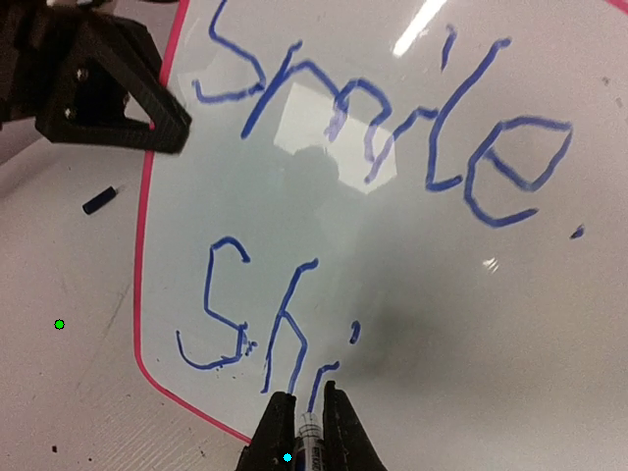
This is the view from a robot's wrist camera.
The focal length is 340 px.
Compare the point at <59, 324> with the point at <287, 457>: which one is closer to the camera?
point at <287, 457>
